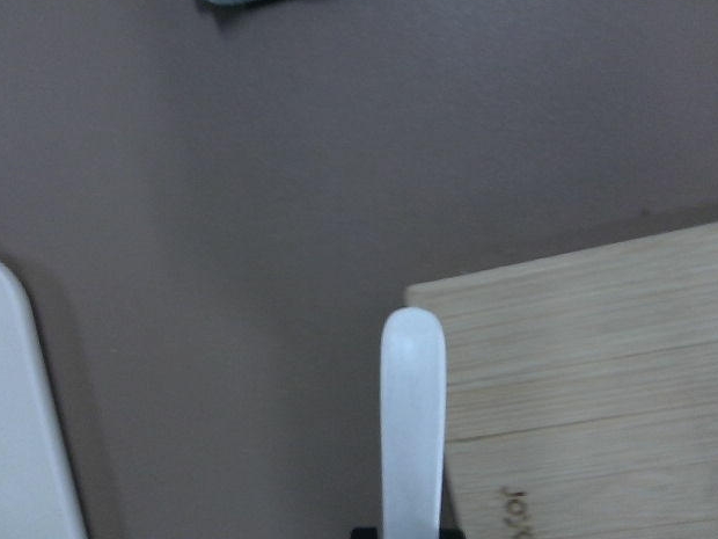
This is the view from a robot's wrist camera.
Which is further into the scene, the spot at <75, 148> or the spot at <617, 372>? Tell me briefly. The spot at <75, 148>, I'd say.
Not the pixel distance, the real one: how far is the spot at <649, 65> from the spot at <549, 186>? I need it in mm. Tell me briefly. About 59 mm.
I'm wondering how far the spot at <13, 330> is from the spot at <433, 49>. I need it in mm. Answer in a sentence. That's roughly 241 mm.
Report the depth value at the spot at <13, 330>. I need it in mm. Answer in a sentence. Its depth is about 266 mm.
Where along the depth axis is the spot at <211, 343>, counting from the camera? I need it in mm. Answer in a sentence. It's about 251 mm away.
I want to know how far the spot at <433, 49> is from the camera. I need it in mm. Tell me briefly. Approximately 224 mm.
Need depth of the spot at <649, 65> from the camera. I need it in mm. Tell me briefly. 209 mm from the camera.
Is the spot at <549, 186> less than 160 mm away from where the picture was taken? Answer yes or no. No
